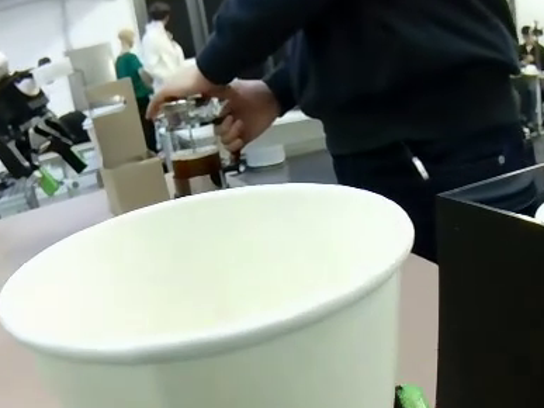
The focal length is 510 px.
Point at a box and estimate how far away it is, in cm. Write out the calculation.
Pixel: (135, 185)
Edge pixels: (106, 192), (165, 177)
Size in the image = √((165 - 106)² + (192 - 177)²) = 61 px
Real size ≈ 9.6 cm
Depth = focal length · real size / size in the image = 510 · 9.6 / 61 = 80.3 cm
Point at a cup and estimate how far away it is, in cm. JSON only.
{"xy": [225, 400], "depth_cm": 7.1}
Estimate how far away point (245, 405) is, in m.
0.072
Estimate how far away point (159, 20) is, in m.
4.204
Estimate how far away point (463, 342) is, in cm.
18.6
